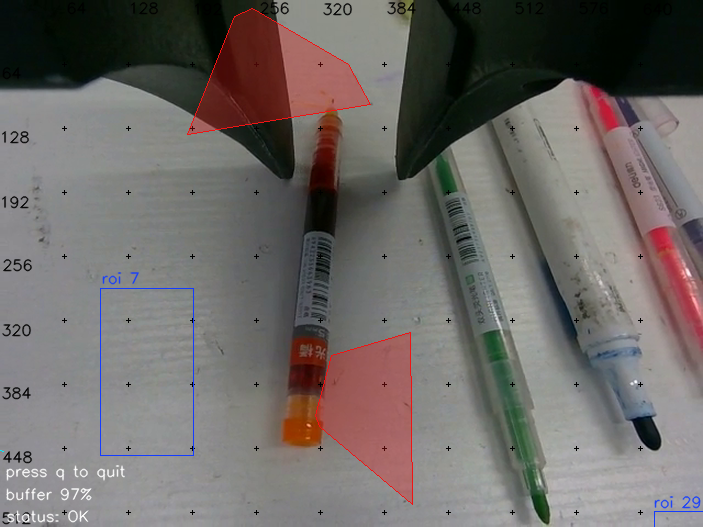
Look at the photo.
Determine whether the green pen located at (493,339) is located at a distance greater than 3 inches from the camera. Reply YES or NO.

YES

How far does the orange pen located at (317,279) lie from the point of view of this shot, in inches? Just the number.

4.8

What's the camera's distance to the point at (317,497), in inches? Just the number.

3.9

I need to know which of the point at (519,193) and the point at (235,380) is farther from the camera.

point at (519,193)

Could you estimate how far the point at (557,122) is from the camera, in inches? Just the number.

7.0

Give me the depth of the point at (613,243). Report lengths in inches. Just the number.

5.8

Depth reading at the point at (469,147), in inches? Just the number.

6.5

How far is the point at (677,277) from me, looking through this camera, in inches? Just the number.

5.3

